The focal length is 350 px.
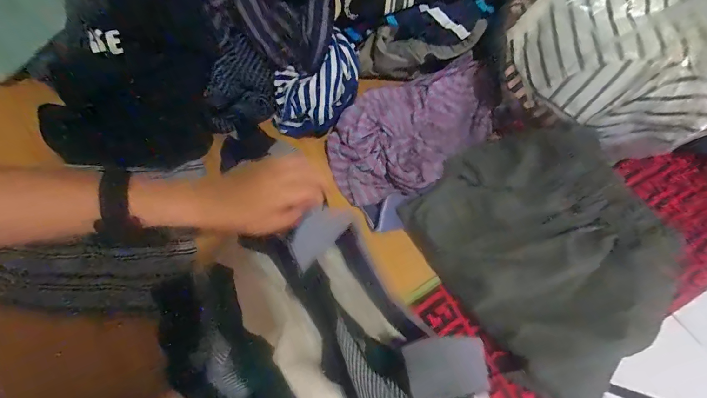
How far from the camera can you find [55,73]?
1.846ft

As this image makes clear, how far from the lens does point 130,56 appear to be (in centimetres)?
56.5

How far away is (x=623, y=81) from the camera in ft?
1.340

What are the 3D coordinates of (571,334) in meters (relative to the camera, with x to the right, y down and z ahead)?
(0.269, 0.167, 0.436)

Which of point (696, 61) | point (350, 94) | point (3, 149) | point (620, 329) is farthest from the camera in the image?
point (3, 149)

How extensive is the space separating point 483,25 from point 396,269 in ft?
1.300

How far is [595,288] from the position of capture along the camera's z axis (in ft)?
1.457

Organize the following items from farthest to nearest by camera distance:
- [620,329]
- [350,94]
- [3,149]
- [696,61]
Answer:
[3,149] > [350,94] > [620,329] > [696,61]

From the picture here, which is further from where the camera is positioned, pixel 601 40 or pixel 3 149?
pixel 3 149

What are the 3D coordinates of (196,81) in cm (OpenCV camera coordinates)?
(-25.6, -19.1, 57.4)

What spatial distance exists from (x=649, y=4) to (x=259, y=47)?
50.6cm

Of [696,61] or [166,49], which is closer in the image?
[696,61]

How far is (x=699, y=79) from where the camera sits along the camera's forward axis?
37.8cm

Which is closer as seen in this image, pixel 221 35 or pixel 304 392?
pixel 304 392

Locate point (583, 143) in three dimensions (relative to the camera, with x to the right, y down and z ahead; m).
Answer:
(0.304, -0.073, 0.467)

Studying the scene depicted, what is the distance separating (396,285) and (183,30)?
511 mm

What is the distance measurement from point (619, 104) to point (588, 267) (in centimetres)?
20.4

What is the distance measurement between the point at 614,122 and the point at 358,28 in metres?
0.383

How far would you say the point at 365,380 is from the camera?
38.1 cm

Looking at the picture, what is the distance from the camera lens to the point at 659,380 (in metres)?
1.499

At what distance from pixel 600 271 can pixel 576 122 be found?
0.193m

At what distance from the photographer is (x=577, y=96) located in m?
0.438

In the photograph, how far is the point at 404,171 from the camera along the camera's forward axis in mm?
521
